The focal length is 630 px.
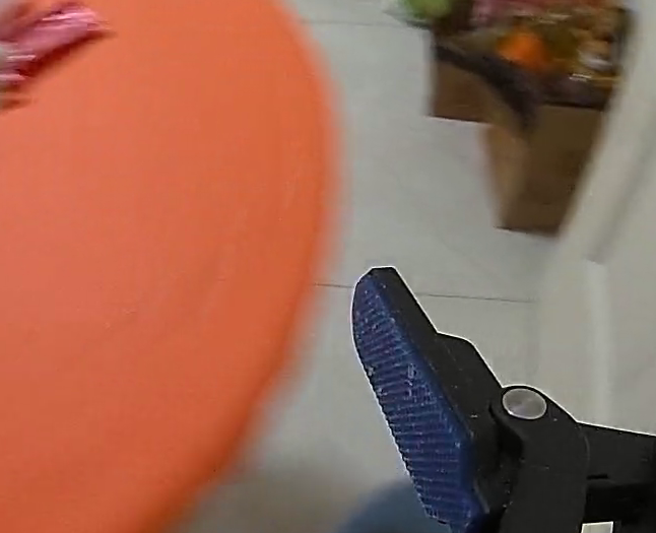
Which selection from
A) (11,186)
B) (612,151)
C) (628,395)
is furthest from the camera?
(612,151)

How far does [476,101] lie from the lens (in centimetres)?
128.0

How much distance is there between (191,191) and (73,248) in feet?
0.17

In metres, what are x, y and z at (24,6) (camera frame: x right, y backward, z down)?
(-0.177, -0.314, -0.151)

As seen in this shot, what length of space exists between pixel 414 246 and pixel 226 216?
3.002 ft

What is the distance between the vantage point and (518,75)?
0.97 m

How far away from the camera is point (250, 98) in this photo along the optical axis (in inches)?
11.18

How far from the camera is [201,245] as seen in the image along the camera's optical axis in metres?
0.23

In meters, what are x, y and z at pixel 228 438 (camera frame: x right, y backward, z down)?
(-0.028, -0.191, 0.054)

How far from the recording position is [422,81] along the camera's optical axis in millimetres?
1396

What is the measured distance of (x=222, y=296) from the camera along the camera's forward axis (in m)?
0.22

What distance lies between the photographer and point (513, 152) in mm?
1087

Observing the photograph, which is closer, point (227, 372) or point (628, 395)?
point (227, 372)

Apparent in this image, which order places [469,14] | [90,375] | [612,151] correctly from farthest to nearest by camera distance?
[469,14] > [612,151] > [90,375]

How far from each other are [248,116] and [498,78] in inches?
32.70

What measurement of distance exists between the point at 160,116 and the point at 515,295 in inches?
35.79

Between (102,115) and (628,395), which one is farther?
(628,395)

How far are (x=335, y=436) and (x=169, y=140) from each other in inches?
29.13

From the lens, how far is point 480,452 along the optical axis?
8.4cm

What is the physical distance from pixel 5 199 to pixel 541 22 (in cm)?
98.7

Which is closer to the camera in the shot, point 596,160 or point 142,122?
point 142,122

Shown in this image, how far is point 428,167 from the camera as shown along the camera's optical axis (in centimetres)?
124.5

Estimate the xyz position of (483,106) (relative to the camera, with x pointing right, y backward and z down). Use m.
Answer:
(0.340, -1.279, -0.319)
